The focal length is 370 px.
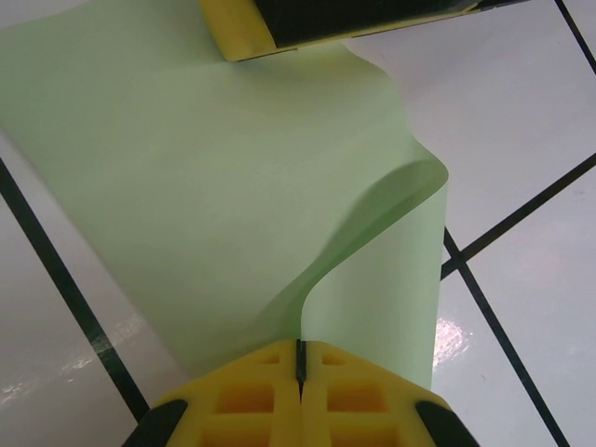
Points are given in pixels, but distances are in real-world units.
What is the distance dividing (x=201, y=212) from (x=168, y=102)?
0.03m

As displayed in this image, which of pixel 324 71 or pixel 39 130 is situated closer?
pixel 39 130

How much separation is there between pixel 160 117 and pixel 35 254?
46 mm

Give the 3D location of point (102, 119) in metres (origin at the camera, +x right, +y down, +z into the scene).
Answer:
(-0.051, -0.028, 0.096)

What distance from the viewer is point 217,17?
89 millimetres

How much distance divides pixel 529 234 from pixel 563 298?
0.084ft

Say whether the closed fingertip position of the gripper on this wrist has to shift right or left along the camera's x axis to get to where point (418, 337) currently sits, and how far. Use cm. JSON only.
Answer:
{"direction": "right", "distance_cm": 3.5}

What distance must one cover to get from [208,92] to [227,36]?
1.8 centimetres

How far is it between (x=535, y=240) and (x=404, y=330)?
6.1cm

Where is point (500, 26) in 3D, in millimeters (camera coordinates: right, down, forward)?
(76, -74, 136)

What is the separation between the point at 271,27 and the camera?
0.07m

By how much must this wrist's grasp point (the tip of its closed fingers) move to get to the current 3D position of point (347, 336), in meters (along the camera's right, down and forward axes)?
(0.013, -0.003, 0.010)

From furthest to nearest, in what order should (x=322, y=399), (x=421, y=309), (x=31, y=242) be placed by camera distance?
(x=421, y=309)
(x=31, y=242)
(x=322, y=399)

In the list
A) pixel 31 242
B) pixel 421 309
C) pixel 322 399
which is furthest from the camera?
pixel 421 309

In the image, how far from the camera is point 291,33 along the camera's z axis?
6.9cm

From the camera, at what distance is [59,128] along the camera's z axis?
0.305 ft

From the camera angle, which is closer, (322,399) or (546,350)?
(322,399)

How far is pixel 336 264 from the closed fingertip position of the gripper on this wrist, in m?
0.03

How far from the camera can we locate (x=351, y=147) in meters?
0.11

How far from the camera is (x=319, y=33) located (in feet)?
0.22

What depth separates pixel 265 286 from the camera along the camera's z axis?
0.10 metres

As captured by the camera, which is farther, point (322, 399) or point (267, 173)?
point (267, 173)

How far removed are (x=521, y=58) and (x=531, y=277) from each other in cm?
8.1

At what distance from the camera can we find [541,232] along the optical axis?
0.13m

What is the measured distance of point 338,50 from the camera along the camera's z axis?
4.59 inches

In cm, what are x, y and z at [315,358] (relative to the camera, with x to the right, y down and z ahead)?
(0.4, 2.9, 8.0)

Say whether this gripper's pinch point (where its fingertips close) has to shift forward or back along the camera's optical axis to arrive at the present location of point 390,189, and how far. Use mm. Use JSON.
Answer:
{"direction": "forward", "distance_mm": 21}
